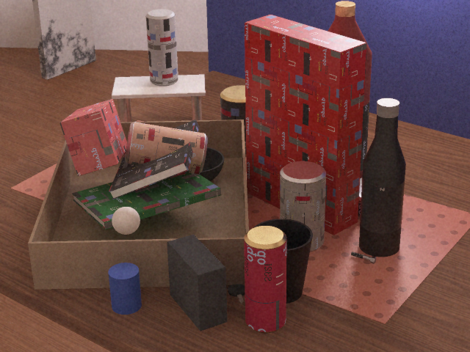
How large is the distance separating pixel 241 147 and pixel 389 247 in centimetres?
39.1

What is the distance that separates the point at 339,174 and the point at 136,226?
307mm

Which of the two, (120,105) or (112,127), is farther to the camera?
(120,105)

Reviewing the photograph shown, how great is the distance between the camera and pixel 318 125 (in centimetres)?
133.7

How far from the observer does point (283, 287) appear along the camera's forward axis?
45.64 inches

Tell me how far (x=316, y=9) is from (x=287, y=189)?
0.600m

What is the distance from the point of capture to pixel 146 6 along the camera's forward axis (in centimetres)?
437.0

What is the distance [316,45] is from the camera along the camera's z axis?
4.217 feet

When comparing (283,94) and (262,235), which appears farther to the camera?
(283,94)

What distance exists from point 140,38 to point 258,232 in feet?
11.221

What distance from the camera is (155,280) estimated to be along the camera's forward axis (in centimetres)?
127.3

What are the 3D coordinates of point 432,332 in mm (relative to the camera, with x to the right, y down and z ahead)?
(254, 201, 1176)

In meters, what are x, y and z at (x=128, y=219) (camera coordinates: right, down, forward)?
(-0.149, 0.061, 1.287)

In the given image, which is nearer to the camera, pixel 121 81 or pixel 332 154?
pixel 332 154

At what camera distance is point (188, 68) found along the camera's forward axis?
4.242 metres

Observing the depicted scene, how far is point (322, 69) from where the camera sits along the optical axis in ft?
4.243

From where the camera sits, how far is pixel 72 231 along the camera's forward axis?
1.411m
